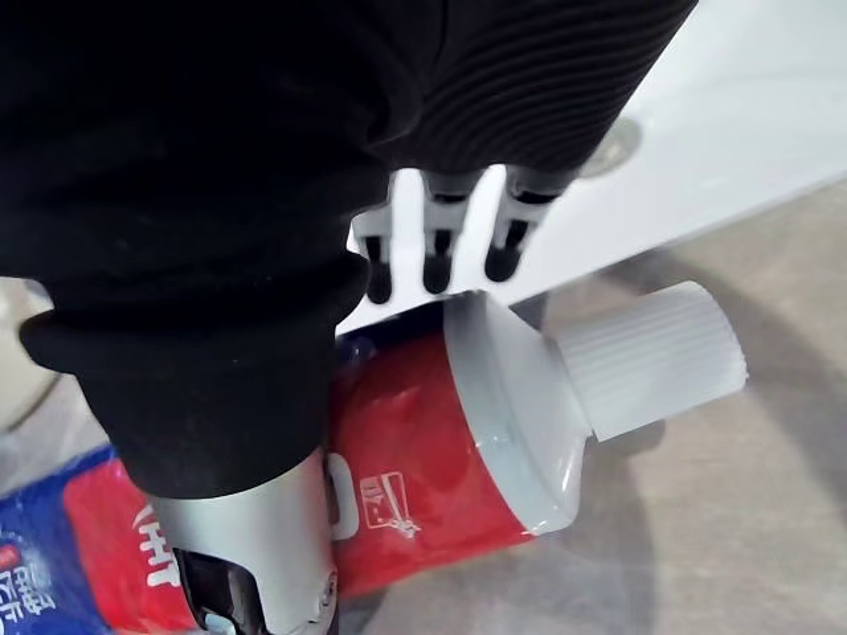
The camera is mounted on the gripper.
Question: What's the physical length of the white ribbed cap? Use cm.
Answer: 4.4cm

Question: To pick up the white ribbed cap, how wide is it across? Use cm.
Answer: 3.1cm

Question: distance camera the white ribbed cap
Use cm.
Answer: 10.3cm

